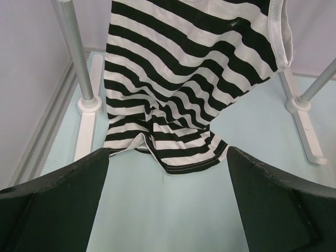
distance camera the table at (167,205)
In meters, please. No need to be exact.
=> ~0.40 meters
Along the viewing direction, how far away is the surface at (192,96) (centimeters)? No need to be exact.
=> ~39 centimeters
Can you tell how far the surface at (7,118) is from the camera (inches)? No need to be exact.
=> ~16 inches
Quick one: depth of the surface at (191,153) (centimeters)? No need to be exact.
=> ~44 centimeters
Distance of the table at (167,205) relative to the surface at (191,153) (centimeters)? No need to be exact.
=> ~12 centimeters
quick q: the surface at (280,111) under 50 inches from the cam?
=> yep
